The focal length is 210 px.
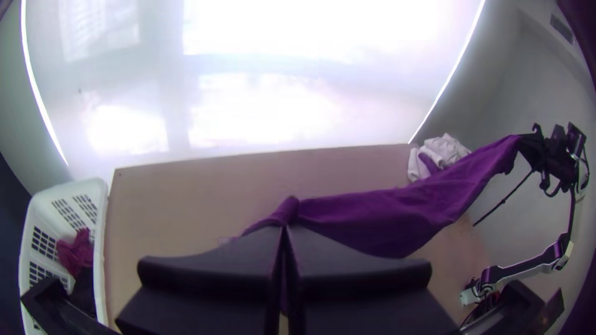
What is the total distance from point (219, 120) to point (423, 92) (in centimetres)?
104.0

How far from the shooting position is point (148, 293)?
36 millimetres

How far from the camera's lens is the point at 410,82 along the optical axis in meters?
0.848

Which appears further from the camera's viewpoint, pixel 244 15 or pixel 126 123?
pixel 126 123

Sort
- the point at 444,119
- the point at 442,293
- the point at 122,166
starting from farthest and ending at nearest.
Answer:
the point at 444,119 > the point at 122,166 > the point at 442,293

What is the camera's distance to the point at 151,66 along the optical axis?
1.721 ft

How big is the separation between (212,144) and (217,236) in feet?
1.706

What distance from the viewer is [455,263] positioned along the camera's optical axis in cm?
48.7

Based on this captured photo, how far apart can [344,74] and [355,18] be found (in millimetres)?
241

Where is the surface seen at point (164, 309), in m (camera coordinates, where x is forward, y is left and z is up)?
(0.033, 0.025, -0.029)

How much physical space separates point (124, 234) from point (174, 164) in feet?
0.799

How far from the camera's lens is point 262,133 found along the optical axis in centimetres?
89.0

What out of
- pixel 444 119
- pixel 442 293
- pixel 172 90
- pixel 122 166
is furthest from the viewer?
pixel 444 119

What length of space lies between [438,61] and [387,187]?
763 millimetres

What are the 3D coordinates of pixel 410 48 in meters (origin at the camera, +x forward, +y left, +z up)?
(0.696, -0.554, 0.535)

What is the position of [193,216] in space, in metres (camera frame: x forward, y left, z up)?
(0.461, 0.209, -0.104)

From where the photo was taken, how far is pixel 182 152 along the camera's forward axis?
84.1 centimetres

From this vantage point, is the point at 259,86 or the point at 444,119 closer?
the point at 259,86

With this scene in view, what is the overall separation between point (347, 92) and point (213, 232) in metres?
0.744

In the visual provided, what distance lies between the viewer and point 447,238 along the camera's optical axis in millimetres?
549

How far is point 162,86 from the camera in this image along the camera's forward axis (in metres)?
0.598

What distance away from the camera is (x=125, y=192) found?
452mm

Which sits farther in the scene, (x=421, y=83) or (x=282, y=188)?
(x=421, y=83)
